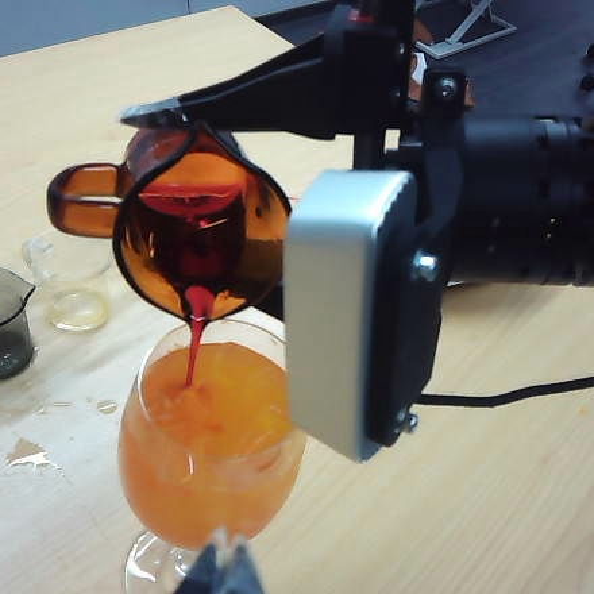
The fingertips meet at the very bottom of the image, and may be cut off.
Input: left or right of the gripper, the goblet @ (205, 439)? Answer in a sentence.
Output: Measured against the claw, the goblet @ (205, 439) lies left.
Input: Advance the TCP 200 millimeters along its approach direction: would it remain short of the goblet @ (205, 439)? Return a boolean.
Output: false
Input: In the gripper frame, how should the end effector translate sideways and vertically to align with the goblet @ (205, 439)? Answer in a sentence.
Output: In the gripper's frame, pointing the fingers straight at the goblet @ (205, 439) calls for a shift of 19 millimeters to the left and 64 millimeters down.
